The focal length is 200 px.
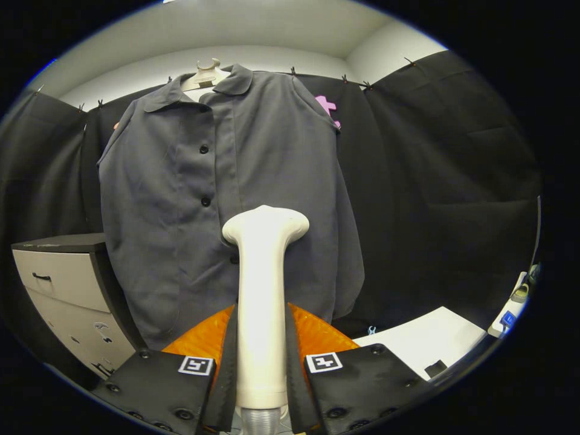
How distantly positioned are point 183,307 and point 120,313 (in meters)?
0.169

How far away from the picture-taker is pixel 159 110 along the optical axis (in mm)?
270

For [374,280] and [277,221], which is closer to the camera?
[277,221]

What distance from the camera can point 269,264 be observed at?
136 mm

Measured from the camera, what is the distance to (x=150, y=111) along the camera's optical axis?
26.5cm

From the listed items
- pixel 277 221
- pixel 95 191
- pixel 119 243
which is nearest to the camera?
pixel 277 221

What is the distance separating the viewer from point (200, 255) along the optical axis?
27.1cm

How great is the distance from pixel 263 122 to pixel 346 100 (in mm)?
1089

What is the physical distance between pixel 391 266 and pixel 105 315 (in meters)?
1.299

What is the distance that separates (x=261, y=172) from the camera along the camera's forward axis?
298mm

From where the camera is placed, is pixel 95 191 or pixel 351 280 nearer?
pixel 351 280

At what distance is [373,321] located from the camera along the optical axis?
105.0 centimetres

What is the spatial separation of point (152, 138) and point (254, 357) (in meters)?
0.392

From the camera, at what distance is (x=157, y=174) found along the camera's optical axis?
0.880ft

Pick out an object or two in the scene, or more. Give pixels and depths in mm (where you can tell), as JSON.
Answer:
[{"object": "dark grey buttoned shirt", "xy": [231, 199], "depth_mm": 287}, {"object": "cream plastic garment steamer", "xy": [263, 290], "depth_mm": 117}, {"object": "pale hanger", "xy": [205, 74]}]

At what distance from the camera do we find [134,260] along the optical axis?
9.40 inches

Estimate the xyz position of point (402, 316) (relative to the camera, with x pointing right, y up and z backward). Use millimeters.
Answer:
(726, -671, -930)

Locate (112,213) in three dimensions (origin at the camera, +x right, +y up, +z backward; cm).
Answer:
(-28.9, 1.2, -22.8)
